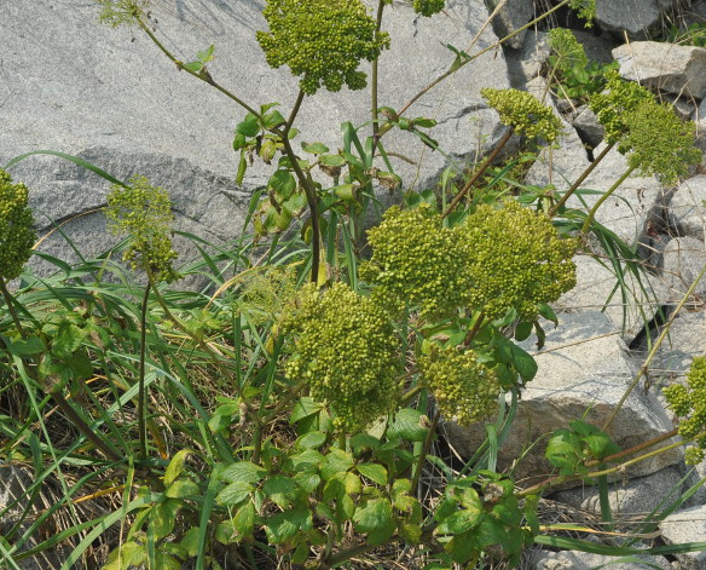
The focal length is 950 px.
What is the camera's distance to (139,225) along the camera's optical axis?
2.25 m

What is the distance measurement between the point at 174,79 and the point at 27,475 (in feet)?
7.24

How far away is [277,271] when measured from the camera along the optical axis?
2557mm

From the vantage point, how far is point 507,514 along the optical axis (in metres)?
2.38

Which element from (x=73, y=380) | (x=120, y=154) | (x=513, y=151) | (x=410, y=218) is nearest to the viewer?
(x=410, y=218)

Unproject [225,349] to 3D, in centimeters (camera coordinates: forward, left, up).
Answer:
(339, 46, -23)

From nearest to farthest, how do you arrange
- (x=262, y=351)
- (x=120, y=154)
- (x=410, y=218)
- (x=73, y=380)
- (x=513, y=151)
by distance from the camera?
(x=410, y=218), (x=73, y=380), (x=262, y=351), (x=120, y=154), (x=513, y=151)

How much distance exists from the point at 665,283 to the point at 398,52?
6.11 feet

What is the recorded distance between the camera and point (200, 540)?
2.45 m

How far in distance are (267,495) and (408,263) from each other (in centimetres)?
66

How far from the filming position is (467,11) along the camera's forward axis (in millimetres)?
5539

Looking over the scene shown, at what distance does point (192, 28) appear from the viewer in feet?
15.8

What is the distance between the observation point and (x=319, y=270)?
3068 millimetres

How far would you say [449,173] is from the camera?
425 cm

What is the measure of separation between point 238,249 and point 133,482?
1044 mm

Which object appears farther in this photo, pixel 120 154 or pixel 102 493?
pixel 120 154

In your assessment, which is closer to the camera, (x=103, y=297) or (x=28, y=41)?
(x=103, y=297)

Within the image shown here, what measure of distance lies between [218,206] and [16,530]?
5.28ft

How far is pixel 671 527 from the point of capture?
11.6 ft

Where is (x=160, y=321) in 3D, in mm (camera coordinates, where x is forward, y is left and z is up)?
(3271, 666, -125)

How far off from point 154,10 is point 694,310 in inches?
119

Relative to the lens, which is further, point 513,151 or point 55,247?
point 513,151

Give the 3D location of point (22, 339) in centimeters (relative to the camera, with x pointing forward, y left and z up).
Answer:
(248, 87, -14)
